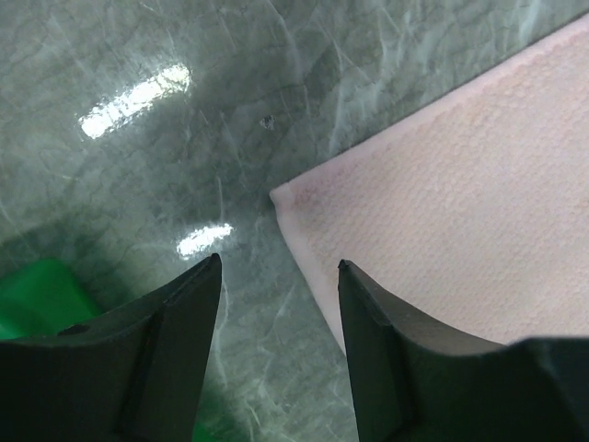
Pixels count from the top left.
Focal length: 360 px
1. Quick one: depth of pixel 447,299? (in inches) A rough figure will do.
roughly 9 in
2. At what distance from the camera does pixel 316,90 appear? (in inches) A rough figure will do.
roughly 6 in
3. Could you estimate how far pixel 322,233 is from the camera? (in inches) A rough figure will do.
roughly 7 in
